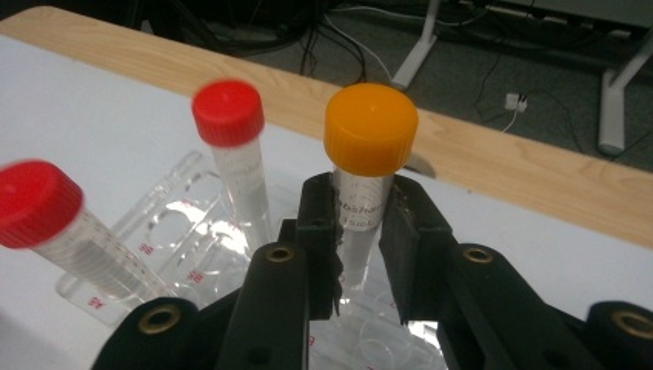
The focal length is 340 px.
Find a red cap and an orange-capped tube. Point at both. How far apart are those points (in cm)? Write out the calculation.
Red cap: pixel (42, 196), depth ≈ 8.0 cm
Orange-capped tube: pixel (370, 127), depth ≈ 6.0 cm
Gap across the image ≈ 7.7 cm
Depth gap = 8.0 - 6.0 = 2.0 cm
Total distance = sqrt(gap across the image^2 + depth gap^2) = sqrt(7.7^2 + 2.0^2) = 8.0 cm
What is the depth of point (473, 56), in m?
1.47
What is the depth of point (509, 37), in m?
1.57
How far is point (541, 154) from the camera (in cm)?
28.9
